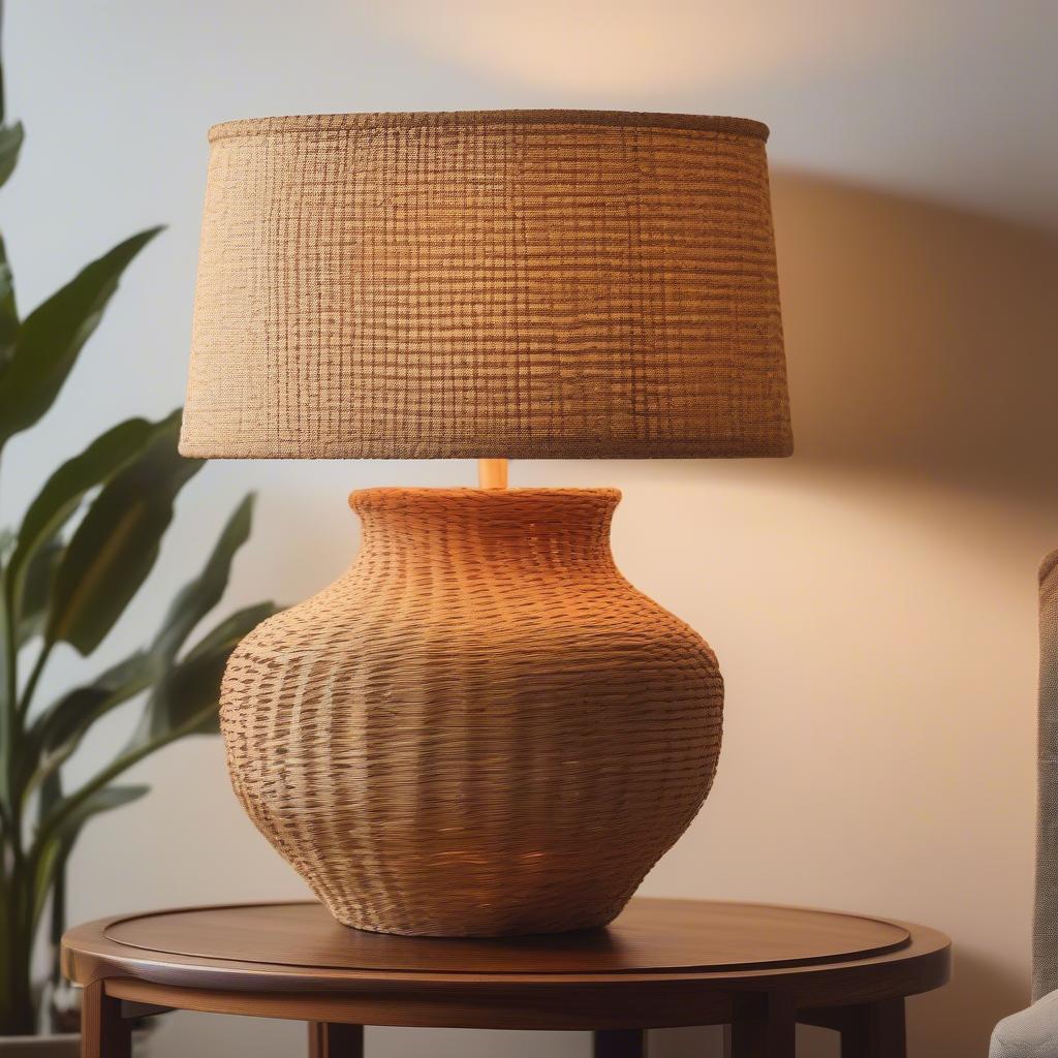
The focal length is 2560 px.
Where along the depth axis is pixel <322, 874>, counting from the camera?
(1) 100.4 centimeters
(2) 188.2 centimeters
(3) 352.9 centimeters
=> (2)
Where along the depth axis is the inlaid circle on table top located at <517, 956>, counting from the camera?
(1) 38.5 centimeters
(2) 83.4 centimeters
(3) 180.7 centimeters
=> (3)
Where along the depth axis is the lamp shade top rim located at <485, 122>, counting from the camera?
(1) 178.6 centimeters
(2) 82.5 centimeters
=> (1)
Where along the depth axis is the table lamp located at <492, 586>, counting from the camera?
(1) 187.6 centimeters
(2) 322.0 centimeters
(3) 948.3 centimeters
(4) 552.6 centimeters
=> (1)
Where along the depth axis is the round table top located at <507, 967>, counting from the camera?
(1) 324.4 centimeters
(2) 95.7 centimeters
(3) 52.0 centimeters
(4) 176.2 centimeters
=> (4)
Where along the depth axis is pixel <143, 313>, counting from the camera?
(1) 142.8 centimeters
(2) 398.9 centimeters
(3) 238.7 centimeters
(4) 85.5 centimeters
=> (3)
